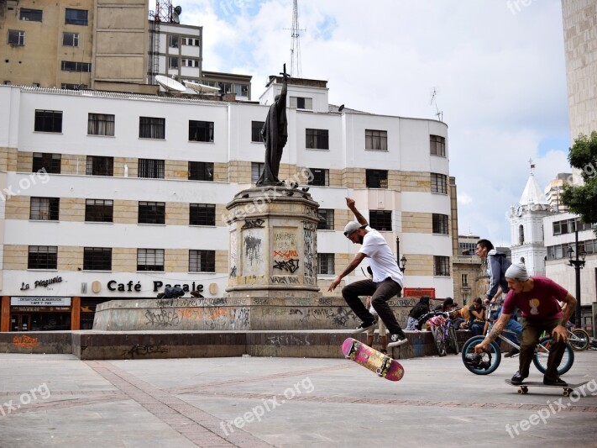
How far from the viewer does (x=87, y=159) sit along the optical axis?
4621 centimetres

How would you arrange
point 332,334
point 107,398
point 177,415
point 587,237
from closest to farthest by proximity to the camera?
point 177,415 → point 107,398 → point 332,334 → point 587,237

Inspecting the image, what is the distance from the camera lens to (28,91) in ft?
151

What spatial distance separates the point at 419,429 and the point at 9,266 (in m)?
41.7

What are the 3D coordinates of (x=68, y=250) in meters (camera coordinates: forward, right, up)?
(44.77, -14.28, -1.62)

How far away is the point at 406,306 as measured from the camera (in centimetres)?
2221

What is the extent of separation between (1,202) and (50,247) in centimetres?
395

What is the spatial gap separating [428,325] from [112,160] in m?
33.8

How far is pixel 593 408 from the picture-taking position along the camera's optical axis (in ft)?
24.5

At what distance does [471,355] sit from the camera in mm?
11464

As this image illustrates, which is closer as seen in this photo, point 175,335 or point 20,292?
point 175,335

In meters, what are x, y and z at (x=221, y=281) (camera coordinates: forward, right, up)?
(46.60, -4.98, -3.73)

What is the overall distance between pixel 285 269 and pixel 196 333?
15.6 ft

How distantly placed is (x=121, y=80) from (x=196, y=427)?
5708 centimetres

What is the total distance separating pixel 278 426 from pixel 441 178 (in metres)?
48.7

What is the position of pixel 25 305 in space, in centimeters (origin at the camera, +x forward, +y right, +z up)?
(4358, -1650, -492)

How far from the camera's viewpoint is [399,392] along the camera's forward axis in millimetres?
8891

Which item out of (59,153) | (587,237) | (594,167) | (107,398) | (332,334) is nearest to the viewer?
(107,398)

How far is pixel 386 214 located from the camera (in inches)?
1989

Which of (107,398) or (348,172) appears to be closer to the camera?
(107,398)

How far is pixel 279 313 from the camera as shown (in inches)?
728

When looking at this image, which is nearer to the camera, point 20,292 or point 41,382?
point 41,382

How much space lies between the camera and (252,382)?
10102mm
